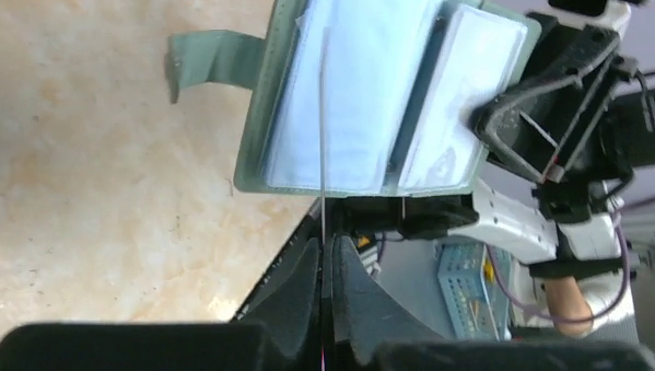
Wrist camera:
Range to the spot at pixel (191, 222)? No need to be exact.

Its depth is about 14 inches.

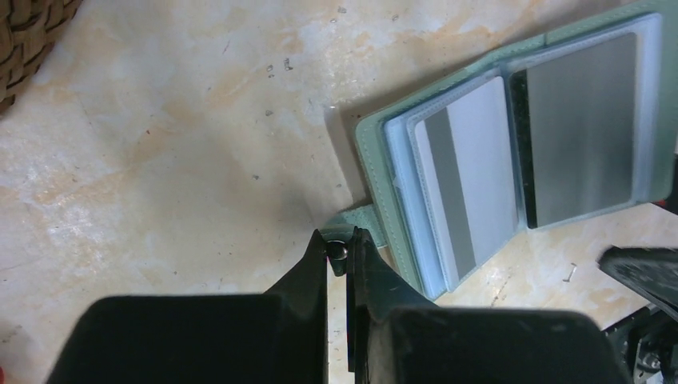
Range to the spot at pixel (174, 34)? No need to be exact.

Its depth is about 4 inches.

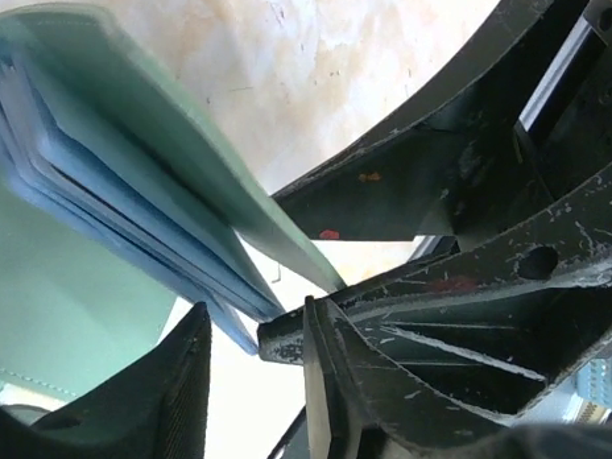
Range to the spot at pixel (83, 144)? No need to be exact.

Its depth is about 5 inches.

